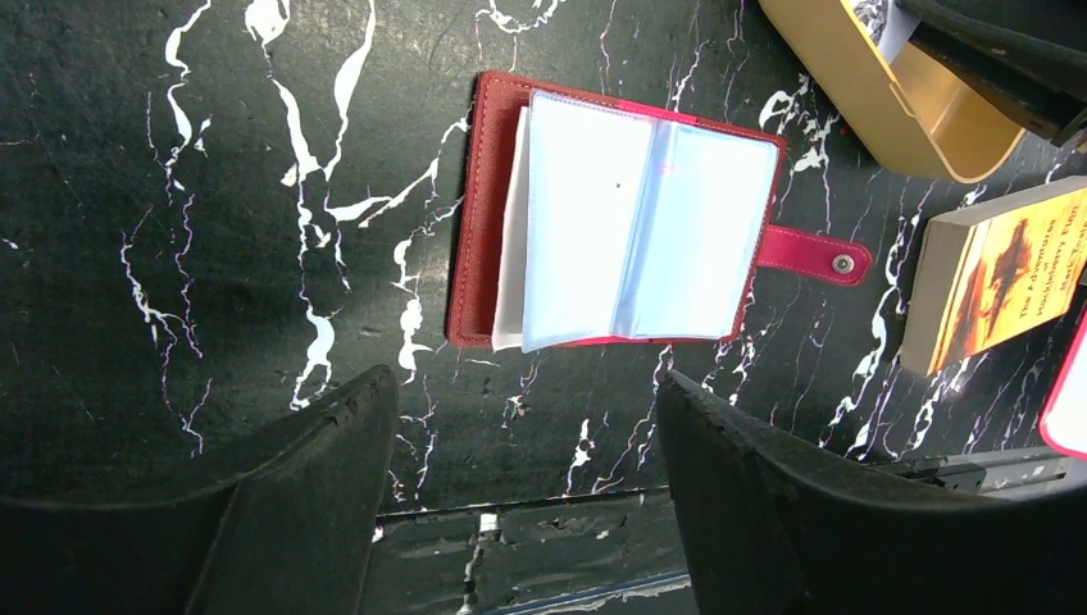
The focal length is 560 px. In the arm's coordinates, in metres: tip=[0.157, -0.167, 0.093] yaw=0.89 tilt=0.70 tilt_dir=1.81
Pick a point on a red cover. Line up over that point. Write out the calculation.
Red cover: pixel (794, 250)
Spot straight below the gripper: (434, 298)
Gap right in the picture ≈ 0.187 m
Gap up in the picture ≈ 0.003 m
Picture right, in the arm's axes = (cos(yaw), sin(yaw)) = (cos(0.89), sin(0.89)) = (0.629, 0.777)
Picture up, in the arm's axes = (-sin(yaw), cos(yaw)) = (-0.777, 0.629)
Move = gap right × picture right + gap up × picture up = 0.187 × (0.629, 0.777) + 0.003 × (-0.777, 0.629) = (0.115, 0.147) m
Target = tip + move = (0.157, -0.167) + (0.115, 0.147) = (0.272, -0.020) m
Distance to move = √(0.115² + 0.147²) = 0.187 m
Lined up to begin with (within 0.02 m)? 0.187 ≥ 0.02, so no
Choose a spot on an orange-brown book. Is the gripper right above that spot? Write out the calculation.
Orange-brown book: pixel (1005, 246)
Spot straight below the gripper: (434, 298)
Gap right in the picture ≈ 0.372 m
Gap up in the picture ≈ -0.010 m, after correcting for the viewing angle (in raw pixels, the point is above the landing spot)
Picture right, in the arm's axes = (cos(yaw), sin(yaw)) = (cos(0.89), sin(0.89)) = (0.629, 0.777)
Picture up, in the arm's axes = (-sin(yaw), cos(yaw)) = (-0.777, 0.629)
Move = gap right × picture right + gap up × picture up = 0.372 × (0.629, 0.777) + (-0.010) × (-0.777, 0.629) = (0.242, 0.283) m
Target = tip + move = (0.157, -0.167) + (0.242, 0.283) = (0.399, 0.116) m
Distance to move = √(0.242² + 0.283²) = 0.372 m
Lined up (within 0.02 m)? 0.372 ≥ 0.02, so no
